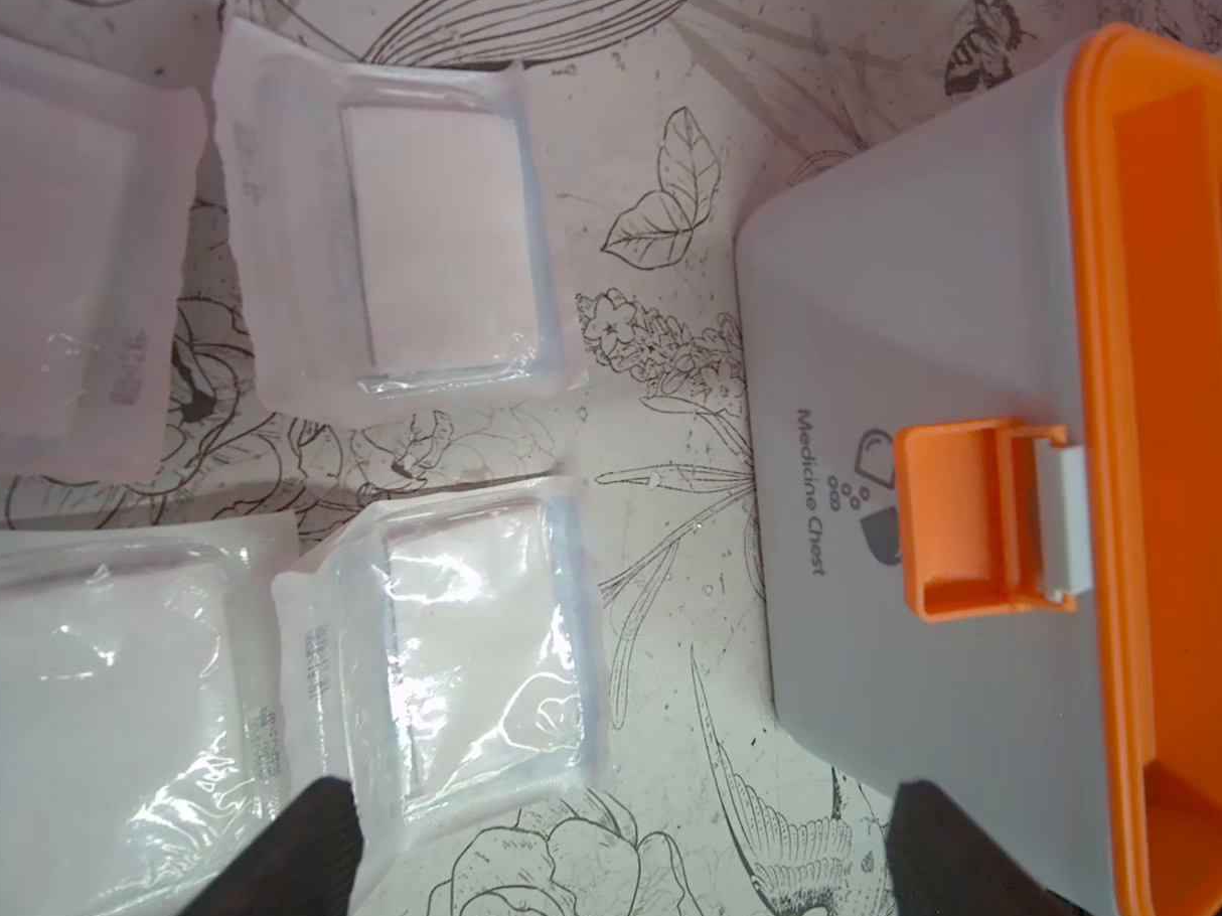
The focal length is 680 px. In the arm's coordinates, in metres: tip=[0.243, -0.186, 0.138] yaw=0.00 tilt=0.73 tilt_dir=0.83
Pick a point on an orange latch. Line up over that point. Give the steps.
Orange latch: pixel (966, 466)
Where the gripper would land: (414, 638)
Error right in the picture ~ 0.110 m
Error up in the picture ~ 0.046 m
Picture right, in the arm's axes = (cos(yaw), sin(yaw)) = (cos(0.00), sin(0.00)) = (1.000, 0.000)
Picture up, in the arm's axes = (-sin(yaw), cos(yaw)) = (0.000, 1.000)
Move = error right * picture right + error up * picture up = 0.110 * (1.000, 0.000) + 0.046 * (0.000, 1.000) = (0.110, 0.046) m
Target = tip + move = (0.243, -0.186) + (0.110, 0.046) = (0.353, -0.140) m
Length of the move = sqrt(0.110**2 + 0.046**2) = 0.119 m
Lined up before the move (within 0.02 m)? 0.119 >= 0.02, so no
